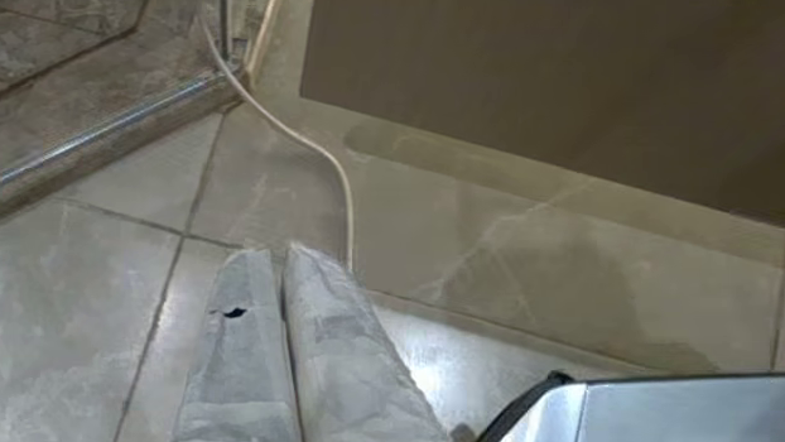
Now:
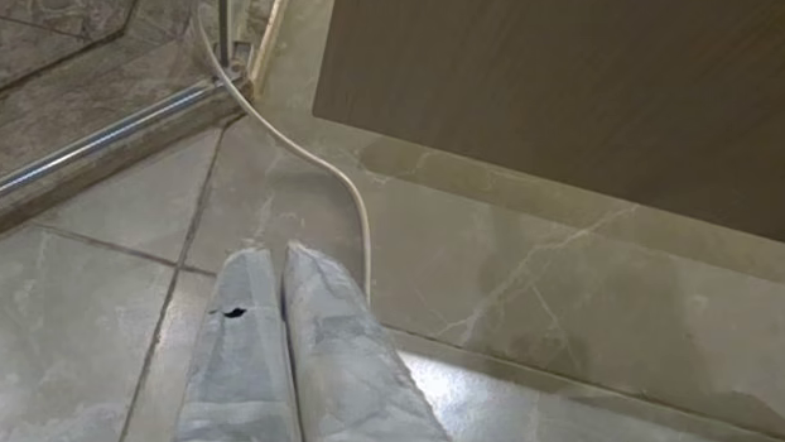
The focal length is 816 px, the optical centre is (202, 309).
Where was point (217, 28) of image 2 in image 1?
[219, 26]
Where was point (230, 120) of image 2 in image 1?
[230, 106]
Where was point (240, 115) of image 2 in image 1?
[239, 102]
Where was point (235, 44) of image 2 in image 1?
[234, 40]
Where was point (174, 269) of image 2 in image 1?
[180, 237]
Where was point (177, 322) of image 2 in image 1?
[182, 283]
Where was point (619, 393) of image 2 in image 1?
[571, 346]
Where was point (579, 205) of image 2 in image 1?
[539, 182]
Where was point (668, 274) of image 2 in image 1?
[616, 243]
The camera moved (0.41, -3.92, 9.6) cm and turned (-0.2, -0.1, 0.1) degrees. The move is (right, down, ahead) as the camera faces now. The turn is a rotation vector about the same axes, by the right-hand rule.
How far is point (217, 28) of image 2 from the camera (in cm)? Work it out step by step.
Same point in image 1: (219, 26)
Lens distortion: small
With the camera's turn undone = (219, 26) rotated by (0.2, 0.1, -0.1) degrees = (220, 23)
Parallax in y = 23 − 28 = -5 px, too small to triangulate
Depth by eye ≈ 70.2 cm
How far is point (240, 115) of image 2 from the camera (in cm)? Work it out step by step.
Same point in image 1: (239, 102)
Lens distortion: small
With the camera's turn undone = (239, 102) rotated by (0.2, 0.1, -0.1) degrees = (240, 99)
Parallax in y = 99 − 115 = -16 px
Pixels from centre = 99 − 309 = -210 px
Depth = (focal length × move down − pixels from centre × move ahead) / parallax = (816 × (-3.92) − (-210) × 9.6) / (-16) = (-3198.72 − (-2016)) / (-16) = -1182.72 / (-16) = 73.9 cm
